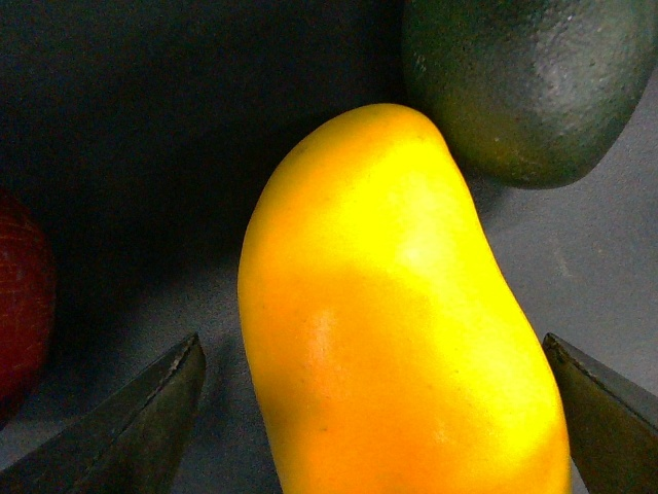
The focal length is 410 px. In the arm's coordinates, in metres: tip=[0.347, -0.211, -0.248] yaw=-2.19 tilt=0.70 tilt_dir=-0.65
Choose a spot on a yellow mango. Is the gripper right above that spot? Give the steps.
Yellow mango: at (391, 329)
Spot straight below the gripper: (361, 343)
Offset right in the image ≈ 0.002 m
Offset up in the image ≈ 0.004 m
Image right, in the arm's axes = (cos(yaw), sin(yaw)) = (cos(-2.19), sin(-2.19)) = (-0.580, -0.814)
Image up, in the arm's axes = (-sin(yaw), cos(yaw)) = (0.814, -0.580)
Move = offset right × image right + offset up × image up = 0.002 × (-0.580, -0.814) + 0.004 × (0.814, -0.580) = (0.002, -0.004) m
New position = tip + move = (0.347, -0.211) + (0.002, -0.004) = (0.349, -0.215) m
Length of the move = √(0.002² + (-0.004)²) = 0.004 m
Lined up (within 0.02 m)? 0.004 < 0.02, so yes
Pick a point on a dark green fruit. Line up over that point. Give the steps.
Dark green fruit: at (524, 83)
Spot straight below the gripper: (361, 343)
Offset right in the image ≈ 0.030 m
Offset up in the image ≈ 0.053 m
Image right, in the arm's axes = (cos(yaw), sin(yaw)) = (cos(-2.19), sin(-2.19)) = (-0.580, -0.814)
Image up, in the arm's axes = (-sin(yaw), cos(yaw)) = (0.814, -0.580)
Move = offset right × image right + offset up × image up = 0.030 × (-0.580, -0.814) + 0.053 × (0.814, -0.580) = (0.026, -0.055) m
New position = tip + move = (0.347, -0.211) + (0.026, -0.055) = (0.373, -0.266) m
Length of the move = √(0.026² + (-0.055)²) = 0.061 m
Lined up to begin with (within 0.02 m)? 0.061 ≥ 0.02, so no
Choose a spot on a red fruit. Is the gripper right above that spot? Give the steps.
Red fruit: at (21, 298)
Spot straight below the gripper: (361, 343)
Offset right in the image ≈ -0.074 m
Offset up in the image ≈ 0.009 m
Image right, in the arm's axes = (cos(yaw), sin(yaw)) = (cos(-2.19), sin(-2.19)) = (-0.580, -0.814)
Image up, in the arm's axes = (-sin(yaw), cos(yaw)) = (0.814, -0.580)
Move = offset right × image right + offset up × image up = -0.074 × (-0.580, -0.814) + 0.009 × (0.814, -0.580) = (0.050, 0.055) m
New position = tip + move = (0.347, -0.211) + (0.050, 0.055) = (0.397, -0.156) m
Length of the move = √(0.050² + 0.055²) = 0.074 m
Lined up (within 0.02 m)? 0.074 ≥ 0.02, so no
